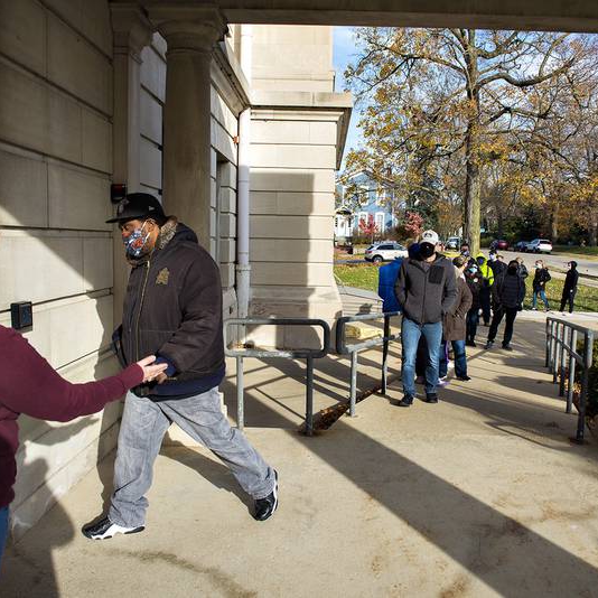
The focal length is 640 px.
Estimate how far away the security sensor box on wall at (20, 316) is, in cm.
346.1
